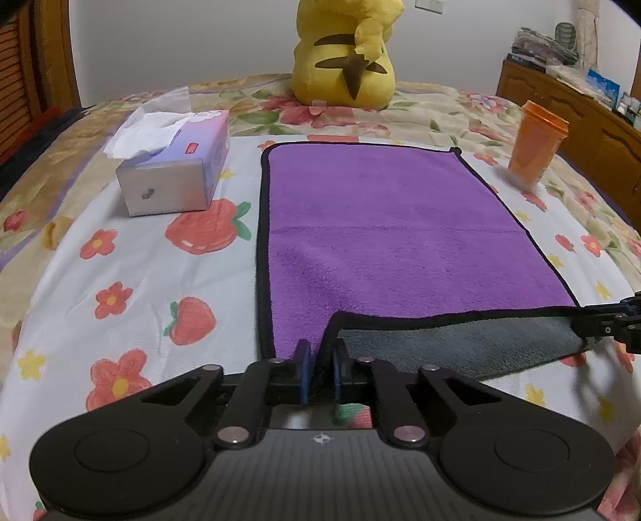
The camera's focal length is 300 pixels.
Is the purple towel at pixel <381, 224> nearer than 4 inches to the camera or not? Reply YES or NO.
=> NO
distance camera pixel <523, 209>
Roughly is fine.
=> 13 inches
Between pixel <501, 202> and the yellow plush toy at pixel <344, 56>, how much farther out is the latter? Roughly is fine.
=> 6 inches
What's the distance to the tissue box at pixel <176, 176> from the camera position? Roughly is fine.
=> 9 inches
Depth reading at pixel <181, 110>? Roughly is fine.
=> 11 inches
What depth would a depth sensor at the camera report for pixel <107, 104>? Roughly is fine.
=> 21 inches
